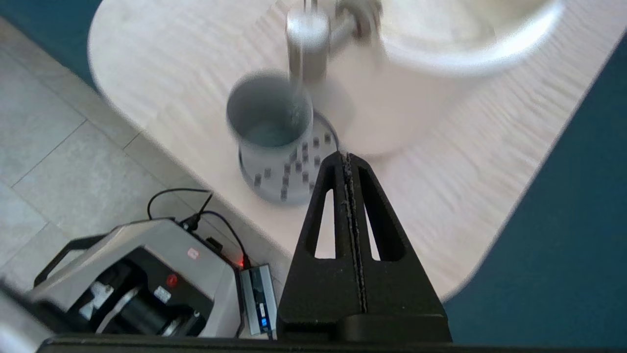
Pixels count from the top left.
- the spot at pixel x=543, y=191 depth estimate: 76.7 cm
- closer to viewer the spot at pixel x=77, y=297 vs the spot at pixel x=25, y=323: The spot at pixel x=25, y=323
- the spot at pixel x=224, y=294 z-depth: 90.8 cm
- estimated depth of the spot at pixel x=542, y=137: 45.9 cm
